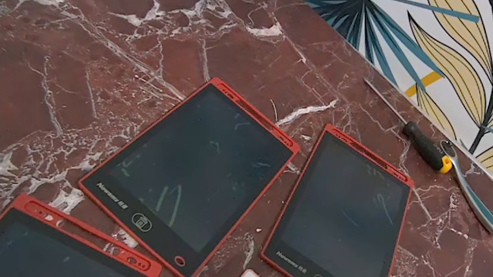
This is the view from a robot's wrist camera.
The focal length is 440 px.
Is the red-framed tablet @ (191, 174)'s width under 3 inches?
no

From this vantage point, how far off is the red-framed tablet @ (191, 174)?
48.2 centimeters

